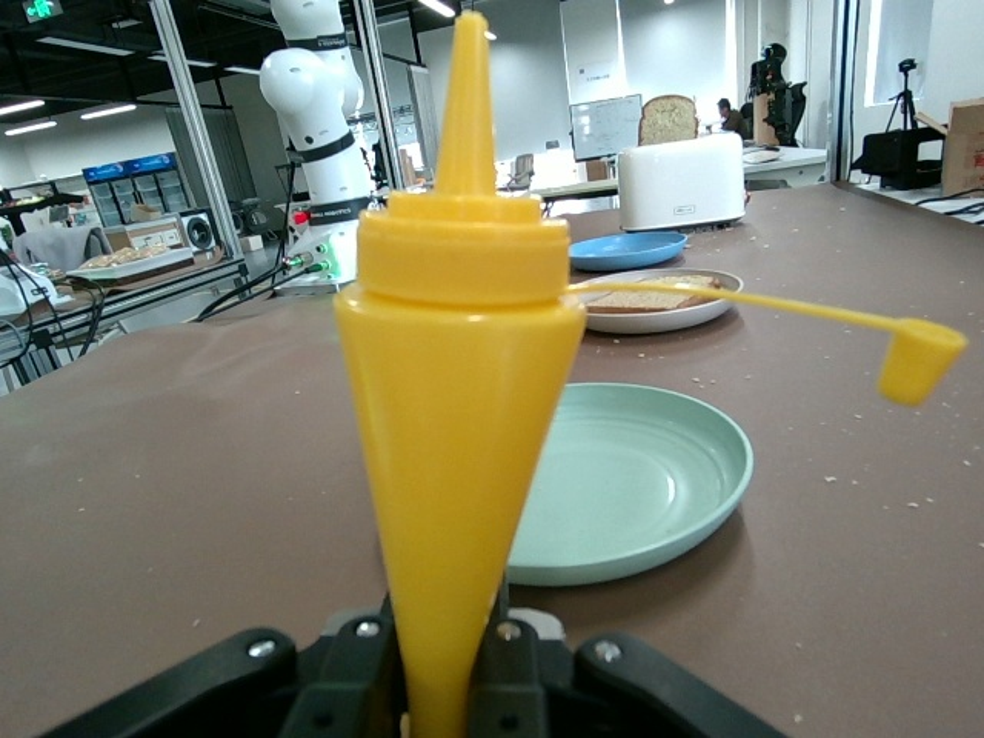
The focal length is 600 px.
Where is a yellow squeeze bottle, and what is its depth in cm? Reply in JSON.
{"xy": [463, 323], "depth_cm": 8.6}
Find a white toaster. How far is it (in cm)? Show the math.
Location: (681, 183)
Endpoints: (618, 190), (743, 175)
Span in pixels = sqrt((743 - 618)**2 + (190 - 175)**2) = 126 px
Actual span ~ 22.9 cm
Distance from the camera = focal length * actual span / span in pixels = 600 * 22.9 / 126 = 109.0 cm
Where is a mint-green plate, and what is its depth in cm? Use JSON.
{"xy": [643, 469], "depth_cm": 34.6}
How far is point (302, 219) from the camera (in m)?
1.097
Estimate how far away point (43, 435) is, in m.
0.560
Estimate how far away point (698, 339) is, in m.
0.558
